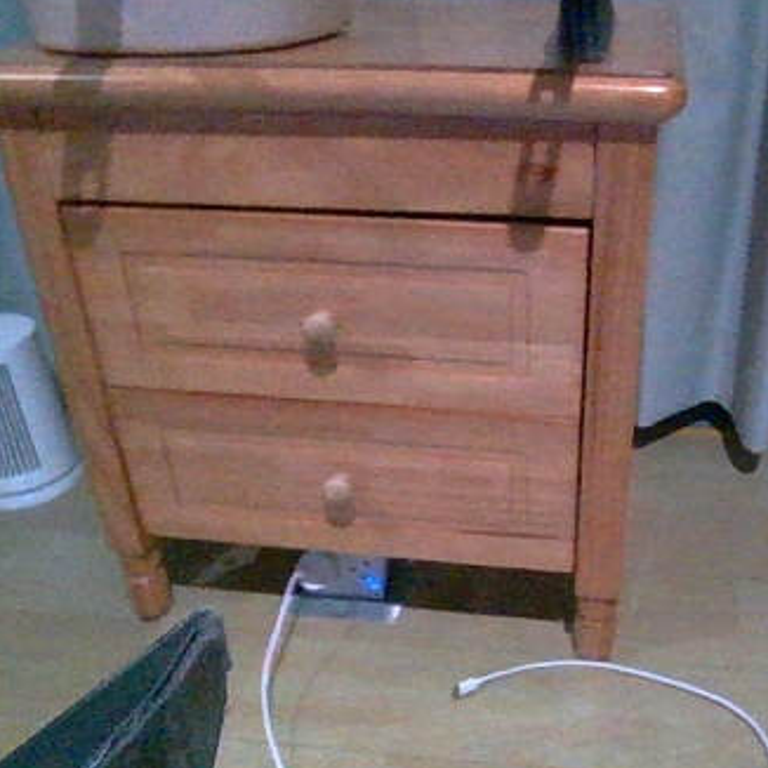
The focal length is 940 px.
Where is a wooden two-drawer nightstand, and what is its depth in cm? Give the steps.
Pixel: (340, 267)
Opposite edges: (45, 314), (639, 332)
Apparent size = sqrt((639 - 45)**2 + (332 - 314)**2) = 594 px
Physical size ~ 44.4 cm
Depth = focal length * physical size / apparent size = 940 * 44.4 / 594 = 70.3 cm
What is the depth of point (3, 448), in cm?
102.9
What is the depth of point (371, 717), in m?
0.814
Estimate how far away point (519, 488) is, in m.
0.734
